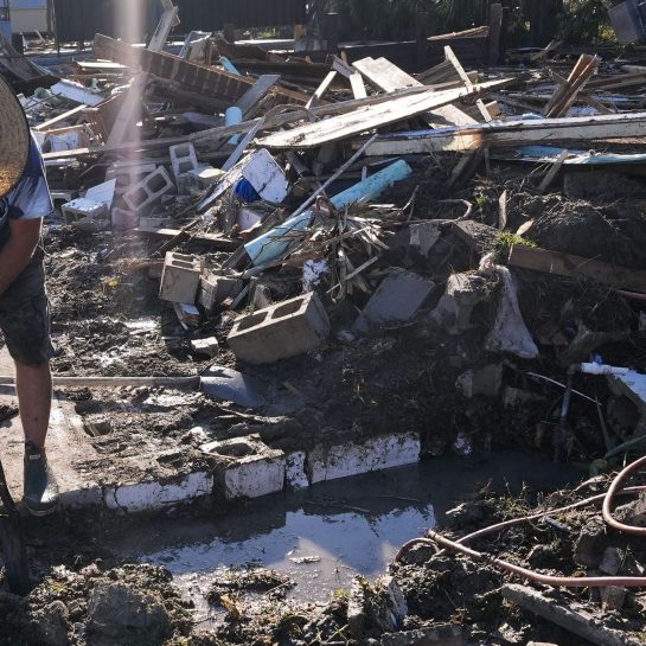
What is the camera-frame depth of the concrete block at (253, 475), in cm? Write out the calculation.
Edges: (221, 485), (285, 467)
Actual span across the line of sight ≈ 34.5 cm
Span in pixels = √((285 − 221)² + (485 − 467)²) = 66 px
Focal length ≈ 880 px
Depth = focal length × actual span ÷ span in pixels = 880 × 34.5 ÷ 66 = 460.0 cm
